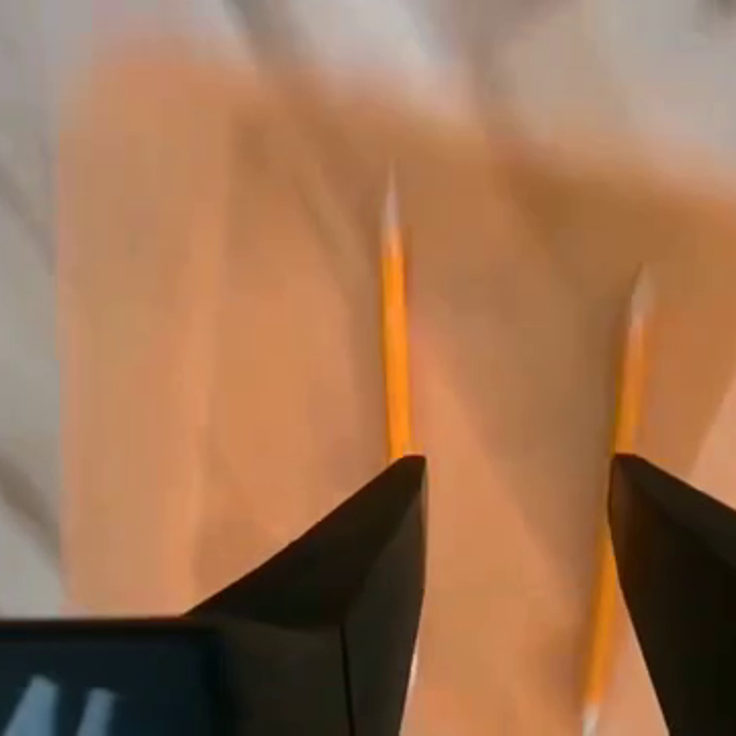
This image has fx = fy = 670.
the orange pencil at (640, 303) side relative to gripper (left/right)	right
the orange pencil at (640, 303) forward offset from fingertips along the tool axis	9.9 cm
